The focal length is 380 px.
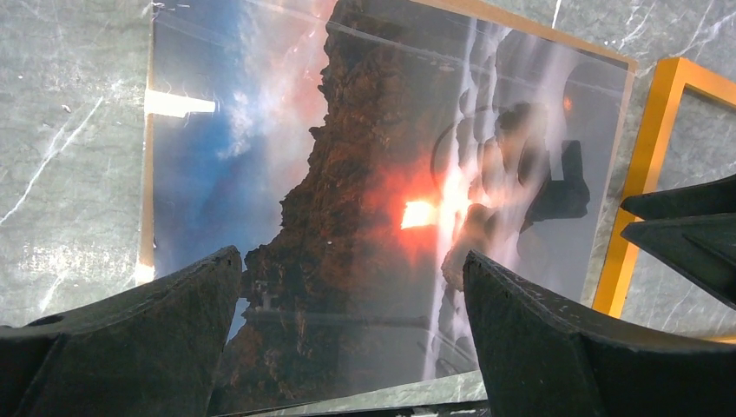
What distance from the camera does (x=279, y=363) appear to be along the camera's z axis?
0.883 feet

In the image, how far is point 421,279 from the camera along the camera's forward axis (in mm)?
305

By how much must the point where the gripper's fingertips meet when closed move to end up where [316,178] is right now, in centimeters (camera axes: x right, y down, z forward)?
(-2.8, -3.9, 10.4)

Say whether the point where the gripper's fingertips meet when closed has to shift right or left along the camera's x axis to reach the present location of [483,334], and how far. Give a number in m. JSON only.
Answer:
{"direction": "right", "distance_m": 0.044}

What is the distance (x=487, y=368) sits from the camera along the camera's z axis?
11.8cm

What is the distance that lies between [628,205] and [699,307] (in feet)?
0.983

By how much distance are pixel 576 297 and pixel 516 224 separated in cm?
13.2

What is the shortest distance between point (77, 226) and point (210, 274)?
142 mm

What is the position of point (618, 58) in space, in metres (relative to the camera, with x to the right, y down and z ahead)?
(0.239, -0.144, 0.352)

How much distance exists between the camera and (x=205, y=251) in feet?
0.765

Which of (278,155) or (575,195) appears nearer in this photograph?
(278,155)

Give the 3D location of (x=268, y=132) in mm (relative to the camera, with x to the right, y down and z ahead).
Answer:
(-62, -49, 235)

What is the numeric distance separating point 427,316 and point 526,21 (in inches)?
10.01

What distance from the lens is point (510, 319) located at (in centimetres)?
9.8

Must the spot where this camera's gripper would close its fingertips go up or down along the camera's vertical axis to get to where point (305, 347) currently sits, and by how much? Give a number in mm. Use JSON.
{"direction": "down", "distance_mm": 83}

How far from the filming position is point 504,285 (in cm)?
10.3

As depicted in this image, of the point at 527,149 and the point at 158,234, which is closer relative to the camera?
the point at 158,234

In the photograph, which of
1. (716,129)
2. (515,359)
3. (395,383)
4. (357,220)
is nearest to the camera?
(515,359)

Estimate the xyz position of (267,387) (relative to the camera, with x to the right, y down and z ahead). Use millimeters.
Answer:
(-72, 127, 270)

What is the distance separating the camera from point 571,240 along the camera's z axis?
0.372m

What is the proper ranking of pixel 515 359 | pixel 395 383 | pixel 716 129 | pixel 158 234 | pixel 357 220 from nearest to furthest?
pixel 515 359
pixel 158 234
pixel 357 220
pixel 395 383
pixel 716 129

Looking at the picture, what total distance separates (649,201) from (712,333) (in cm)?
36.2

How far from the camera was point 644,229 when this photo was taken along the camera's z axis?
0.271m

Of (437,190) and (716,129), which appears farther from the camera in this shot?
(716,129)

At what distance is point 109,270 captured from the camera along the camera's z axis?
21.6 cm

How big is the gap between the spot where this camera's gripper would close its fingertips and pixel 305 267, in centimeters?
12.1

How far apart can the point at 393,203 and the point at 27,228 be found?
0.715 ft
